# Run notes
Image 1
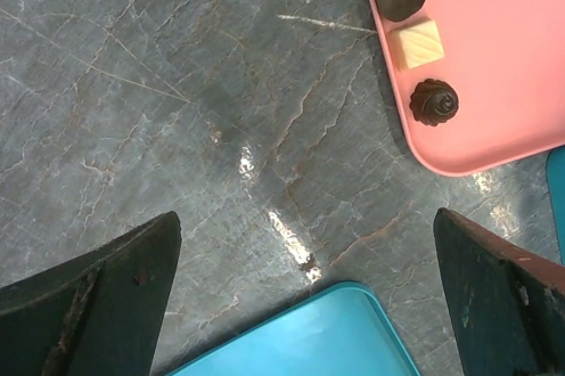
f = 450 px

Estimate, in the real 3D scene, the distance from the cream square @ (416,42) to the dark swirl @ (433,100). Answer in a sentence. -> The dark swirl @ (433,100) lies at a distance from the cream square @ (416,42) of about 3.6 cm.
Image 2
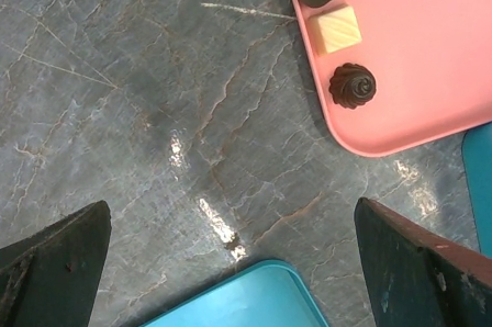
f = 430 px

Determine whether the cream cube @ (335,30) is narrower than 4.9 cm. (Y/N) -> Y
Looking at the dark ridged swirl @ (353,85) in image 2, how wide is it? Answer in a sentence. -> The width of the dark ridged swirl @ (353,85) in image 2 is 2.7 cm.
